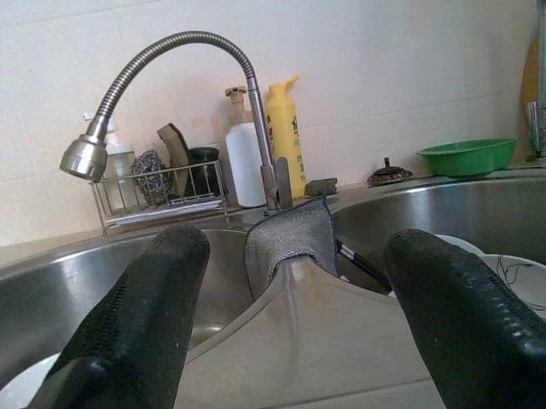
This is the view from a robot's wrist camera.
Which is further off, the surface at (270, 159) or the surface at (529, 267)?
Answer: the surface at (270, 159)
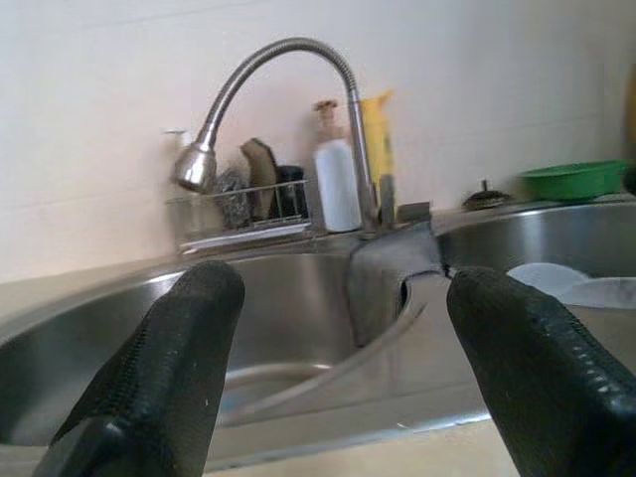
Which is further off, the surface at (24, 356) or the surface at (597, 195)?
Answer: the surface at (597, 195)
